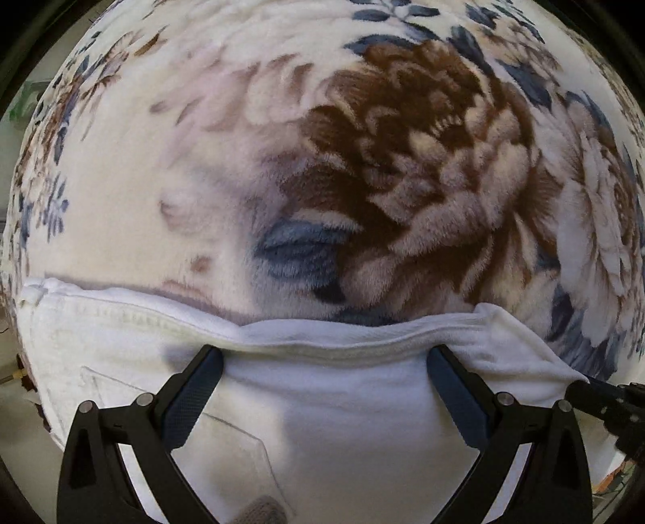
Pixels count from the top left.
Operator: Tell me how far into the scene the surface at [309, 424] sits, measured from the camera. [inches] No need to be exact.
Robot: 4 in, roughly.
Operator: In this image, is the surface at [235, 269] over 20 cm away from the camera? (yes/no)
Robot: No.
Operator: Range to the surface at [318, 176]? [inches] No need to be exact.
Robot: 4 in from the camera.
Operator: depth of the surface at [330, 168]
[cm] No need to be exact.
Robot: About 11 cm.
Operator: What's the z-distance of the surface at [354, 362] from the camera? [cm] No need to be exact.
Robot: Roughly 10 cm from the viewpoint.
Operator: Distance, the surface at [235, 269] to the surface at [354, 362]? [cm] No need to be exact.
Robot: Around 7 cm.
